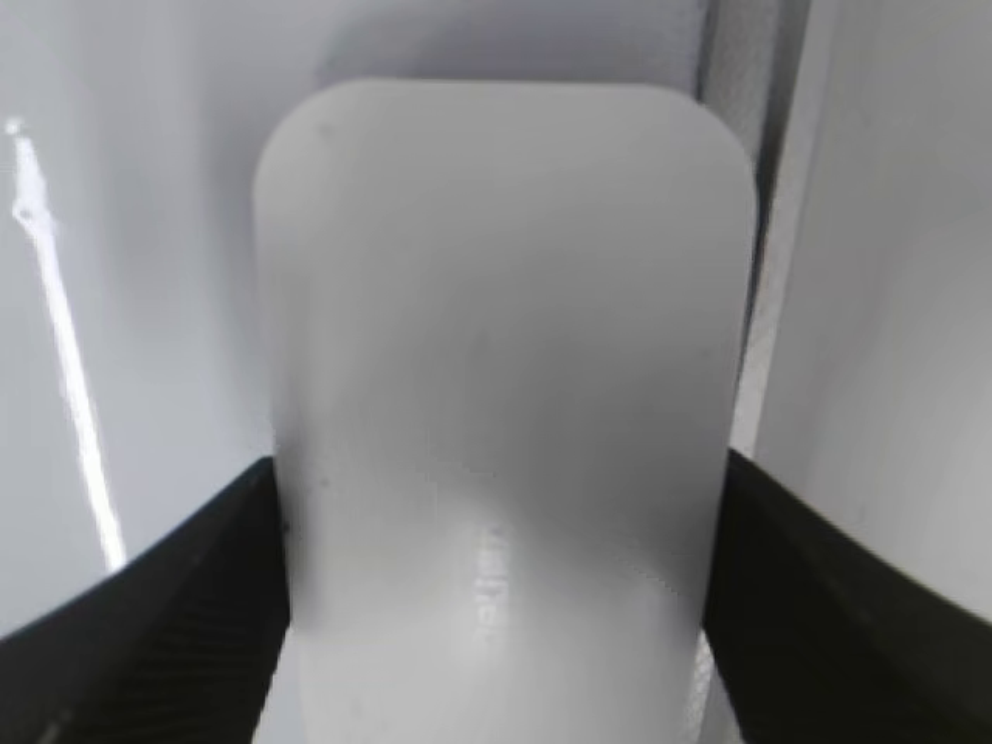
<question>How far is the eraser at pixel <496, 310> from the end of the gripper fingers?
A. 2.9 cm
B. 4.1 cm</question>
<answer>B. 4.1 cm</answer>
